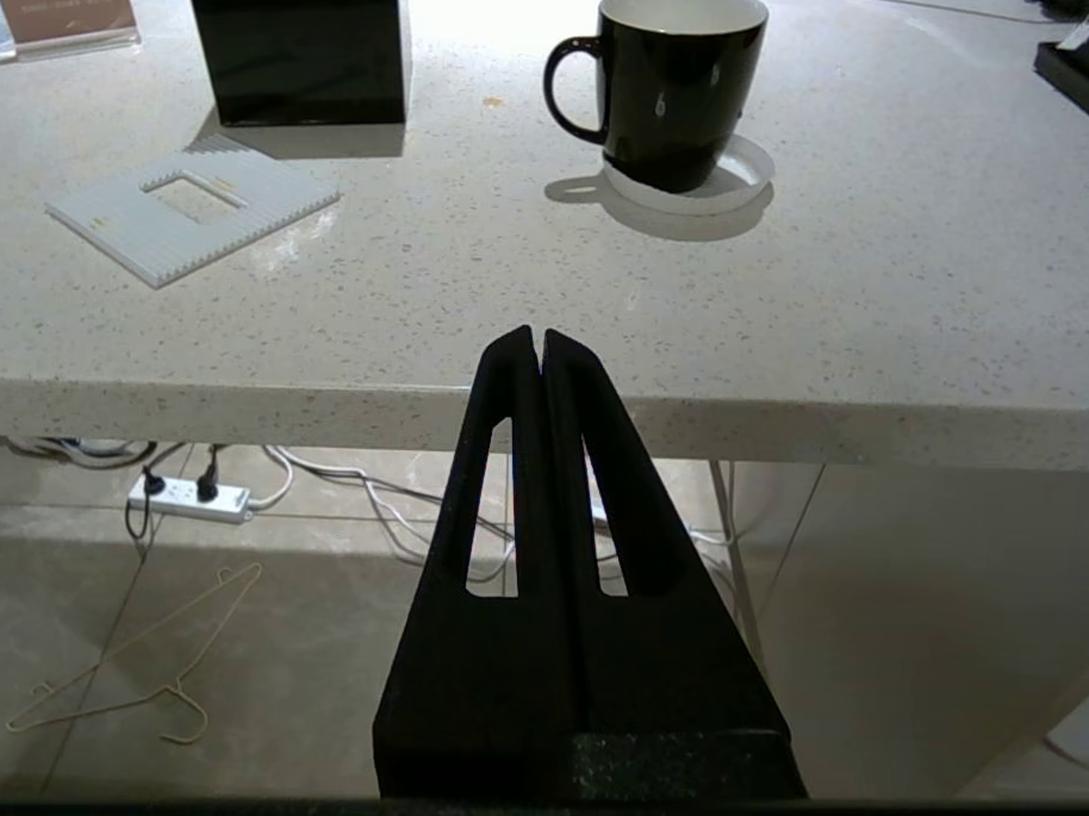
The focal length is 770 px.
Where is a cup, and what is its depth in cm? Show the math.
Location: (674, 45)
Opposite edges: (559, 44), (743, 105)
Size in the image = √((743 - 559)² + (105 - 44)²) = 194 px
Real size ≈ 11.1 cm
Distance = focal length × real size / size in the image = 770 × 11.1 / 194 = 44.1 cm
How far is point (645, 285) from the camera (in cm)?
40.6
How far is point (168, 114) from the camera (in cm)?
57.0
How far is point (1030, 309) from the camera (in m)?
0.386
